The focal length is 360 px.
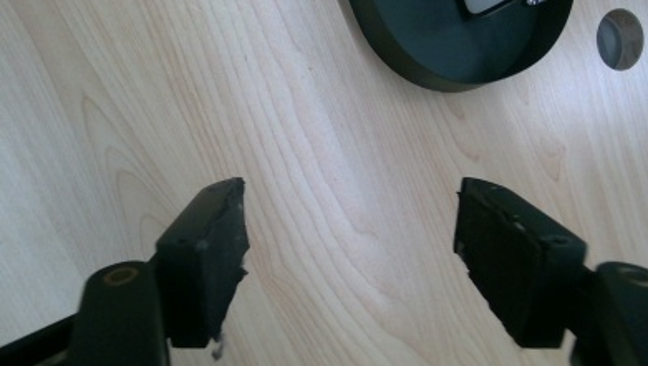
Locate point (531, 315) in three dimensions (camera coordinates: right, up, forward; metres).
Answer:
(0.040, -0.026, 0.070)

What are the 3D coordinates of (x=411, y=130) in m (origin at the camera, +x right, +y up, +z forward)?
(0.062, 0.037, 0.253)

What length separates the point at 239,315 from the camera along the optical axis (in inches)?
9.11

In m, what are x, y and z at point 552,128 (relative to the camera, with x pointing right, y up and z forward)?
(0.180, 0.043, 0.283)

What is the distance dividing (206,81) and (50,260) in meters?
0.136

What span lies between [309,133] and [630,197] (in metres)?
0.285

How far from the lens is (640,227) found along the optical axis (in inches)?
12.27

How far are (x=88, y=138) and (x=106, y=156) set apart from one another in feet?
0.045

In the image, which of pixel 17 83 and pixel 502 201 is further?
pixel 17 83

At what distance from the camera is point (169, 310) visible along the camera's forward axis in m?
0.071

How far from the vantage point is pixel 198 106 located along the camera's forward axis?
21.8cm

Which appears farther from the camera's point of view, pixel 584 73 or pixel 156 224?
pixel 584 73

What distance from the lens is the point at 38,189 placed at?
20.0 centimetres

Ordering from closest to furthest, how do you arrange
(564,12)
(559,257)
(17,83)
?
1. (559,257)
2. (17,83)
3. (564,12)

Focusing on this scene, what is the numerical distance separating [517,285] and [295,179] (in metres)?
0.173

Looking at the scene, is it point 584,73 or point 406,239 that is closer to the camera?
point 406,239

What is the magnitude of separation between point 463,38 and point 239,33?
0.155 metres

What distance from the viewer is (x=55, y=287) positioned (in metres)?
0.205

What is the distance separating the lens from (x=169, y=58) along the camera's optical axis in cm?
21.3

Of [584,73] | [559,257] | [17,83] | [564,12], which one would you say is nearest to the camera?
[559,257]

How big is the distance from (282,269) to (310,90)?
118 mm

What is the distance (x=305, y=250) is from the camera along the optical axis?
24.0 cm

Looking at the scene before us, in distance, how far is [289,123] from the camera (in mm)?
232
